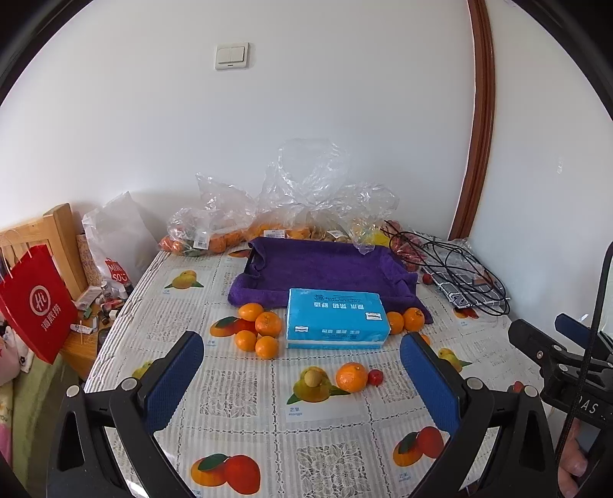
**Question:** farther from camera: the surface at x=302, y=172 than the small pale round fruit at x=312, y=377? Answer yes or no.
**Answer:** yes

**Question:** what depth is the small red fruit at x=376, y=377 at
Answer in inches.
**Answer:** 11.7

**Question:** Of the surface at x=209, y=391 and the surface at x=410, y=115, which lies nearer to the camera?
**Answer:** surface at x=209, y=391

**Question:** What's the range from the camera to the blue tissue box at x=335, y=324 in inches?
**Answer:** 12.8

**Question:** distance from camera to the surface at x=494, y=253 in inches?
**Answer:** 22.7

